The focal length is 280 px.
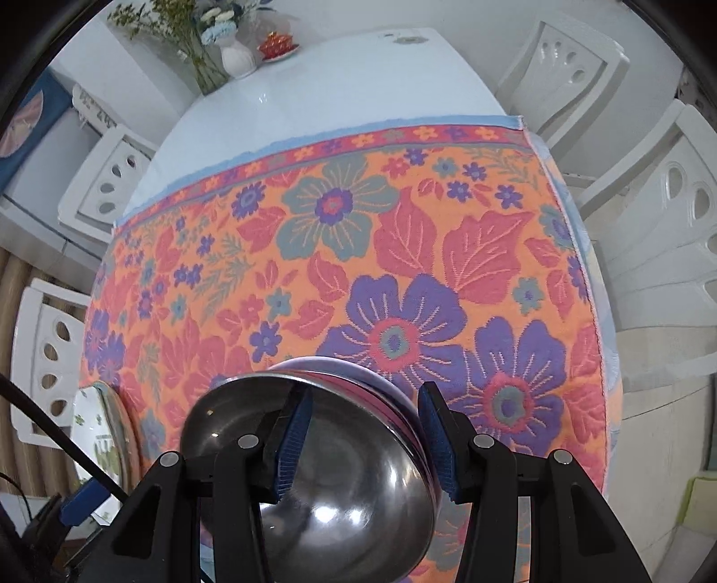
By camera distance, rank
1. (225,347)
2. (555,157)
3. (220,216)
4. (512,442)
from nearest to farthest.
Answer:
(512,442) → (225,347) → (220,216) → (555,157)

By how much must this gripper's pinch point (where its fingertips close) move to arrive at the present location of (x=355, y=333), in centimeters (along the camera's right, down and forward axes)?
(-0.5, -2.4, 8.3)

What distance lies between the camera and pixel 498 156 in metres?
0.233

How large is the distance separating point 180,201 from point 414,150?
1.130ft

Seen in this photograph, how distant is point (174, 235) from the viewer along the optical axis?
30.9 cm

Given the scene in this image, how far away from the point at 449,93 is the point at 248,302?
1.321 ft

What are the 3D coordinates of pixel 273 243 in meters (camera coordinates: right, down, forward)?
(-0.087, -0.074, 0.258)

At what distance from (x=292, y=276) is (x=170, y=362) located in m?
0.172

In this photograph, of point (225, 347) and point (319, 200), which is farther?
point (319, 200)

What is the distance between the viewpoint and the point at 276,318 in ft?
0.761

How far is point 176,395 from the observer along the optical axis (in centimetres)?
23.4

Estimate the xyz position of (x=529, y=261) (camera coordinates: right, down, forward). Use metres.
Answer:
(0.139, -0.046, 0.194)

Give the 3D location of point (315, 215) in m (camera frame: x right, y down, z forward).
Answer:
(-0.045, -0.101, 0.257)

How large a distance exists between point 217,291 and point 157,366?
0.390 feet

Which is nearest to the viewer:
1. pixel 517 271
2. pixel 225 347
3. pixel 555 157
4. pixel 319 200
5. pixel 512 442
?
pixel 512 442

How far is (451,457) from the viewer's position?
74 mm

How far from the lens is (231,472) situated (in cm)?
6.2

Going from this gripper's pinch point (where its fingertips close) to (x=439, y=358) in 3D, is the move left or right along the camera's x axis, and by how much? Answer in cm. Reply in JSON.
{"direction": "right", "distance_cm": 5.5}

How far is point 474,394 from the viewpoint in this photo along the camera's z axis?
177mm

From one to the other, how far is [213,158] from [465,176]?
0.391m

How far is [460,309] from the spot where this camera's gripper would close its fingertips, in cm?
10.9

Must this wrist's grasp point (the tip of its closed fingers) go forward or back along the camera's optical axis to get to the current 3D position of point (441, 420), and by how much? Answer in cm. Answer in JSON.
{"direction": "back", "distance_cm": 3.9}

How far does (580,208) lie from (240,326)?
579 millimetres

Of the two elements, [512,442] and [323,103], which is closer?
[512,442]

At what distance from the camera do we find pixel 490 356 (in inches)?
7.16

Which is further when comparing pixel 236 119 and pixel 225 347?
pixel 236 119
